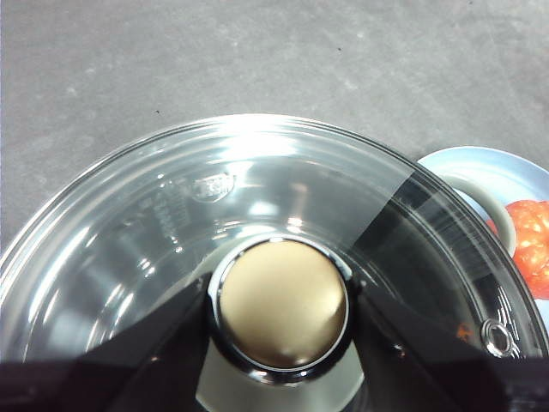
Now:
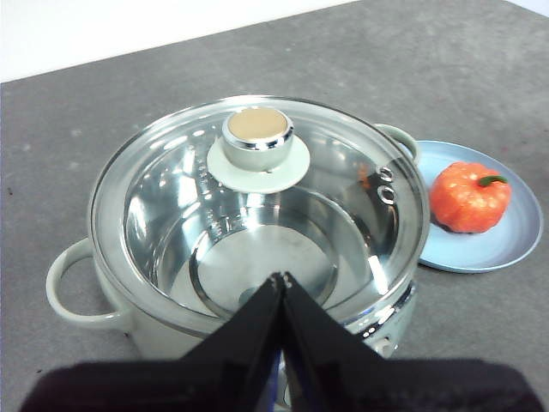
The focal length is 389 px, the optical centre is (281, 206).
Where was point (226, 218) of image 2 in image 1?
hidden
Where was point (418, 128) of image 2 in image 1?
[460, 115]
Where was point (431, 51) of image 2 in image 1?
out of view
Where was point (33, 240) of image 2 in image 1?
out of view
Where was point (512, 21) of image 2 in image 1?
out of view
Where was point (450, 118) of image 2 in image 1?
[501, 101]
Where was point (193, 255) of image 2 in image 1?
hidden
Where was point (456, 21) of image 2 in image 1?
out of view
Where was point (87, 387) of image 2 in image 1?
on the gripper
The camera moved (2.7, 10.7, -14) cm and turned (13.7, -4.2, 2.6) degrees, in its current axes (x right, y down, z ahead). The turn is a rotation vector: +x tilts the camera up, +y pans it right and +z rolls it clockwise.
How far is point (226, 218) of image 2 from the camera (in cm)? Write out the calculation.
In image 1: hidden, so can't triangulate
Depth by eye: about 39.9 cm
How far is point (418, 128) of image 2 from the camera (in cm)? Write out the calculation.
In image 1: (460, 115)
Lens distortion: small
With the camera's turn undone = (460, 115) rotated by (-13.7, 4.2, -2.6) degrees = (488, 199)
Disparity in y = 199 - 128 = 71 px
Pixels from centre = 199 - 206 = -7 px
Depth = (focal length * move down - pixels from centre * move ahead) / disparity = (389 * 10.7 - (-7) * (-14)) / 71 = (4162.3 - 98) / 71 = 4064.3 / 71 = 57.2 cm
